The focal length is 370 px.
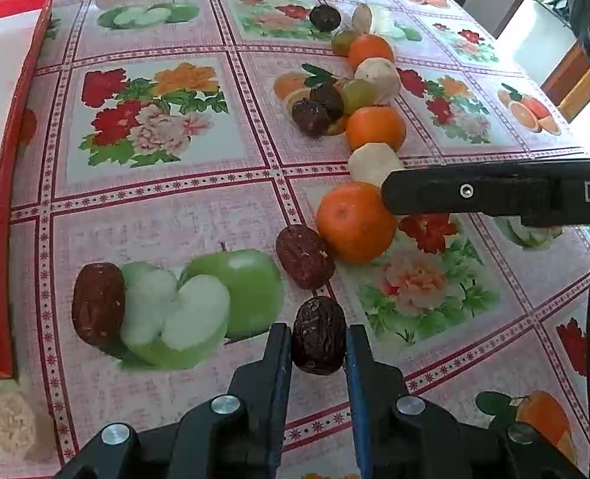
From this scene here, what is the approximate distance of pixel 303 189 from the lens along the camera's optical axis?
0.19 meters

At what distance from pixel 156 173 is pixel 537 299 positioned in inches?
9.17

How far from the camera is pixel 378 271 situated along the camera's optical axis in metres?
0.18

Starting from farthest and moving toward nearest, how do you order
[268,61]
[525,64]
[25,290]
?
[525,64] > [268,61] > [25,290]

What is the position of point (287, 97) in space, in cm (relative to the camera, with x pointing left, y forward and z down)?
(0.6, 22.9, -9.3)

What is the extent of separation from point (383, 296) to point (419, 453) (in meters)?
0.11

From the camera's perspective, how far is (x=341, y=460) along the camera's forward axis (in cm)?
12.3

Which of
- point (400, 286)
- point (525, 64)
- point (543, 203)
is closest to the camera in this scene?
point (543, 203)

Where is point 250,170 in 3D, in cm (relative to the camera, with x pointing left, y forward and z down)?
(2.3, 18.9, -3.6)

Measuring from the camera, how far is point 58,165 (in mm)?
160

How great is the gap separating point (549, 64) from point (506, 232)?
1315mm

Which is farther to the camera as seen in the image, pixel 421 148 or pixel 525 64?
pixel 525 64

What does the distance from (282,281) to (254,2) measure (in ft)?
0.91

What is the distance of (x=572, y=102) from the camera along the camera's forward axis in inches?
39.42

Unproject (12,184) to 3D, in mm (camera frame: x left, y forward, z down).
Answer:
(147, 148, -28)

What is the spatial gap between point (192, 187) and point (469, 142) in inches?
8.36

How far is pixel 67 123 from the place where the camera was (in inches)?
6.89

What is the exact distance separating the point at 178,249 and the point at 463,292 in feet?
0.48

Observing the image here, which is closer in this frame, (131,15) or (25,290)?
(25,290)

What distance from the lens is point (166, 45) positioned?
23.0cm

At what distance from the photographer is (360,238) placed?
0.520 ft

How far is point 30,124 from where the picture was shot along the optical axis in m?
0.17

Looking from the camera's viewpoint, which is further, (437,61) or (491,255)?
(437,61)
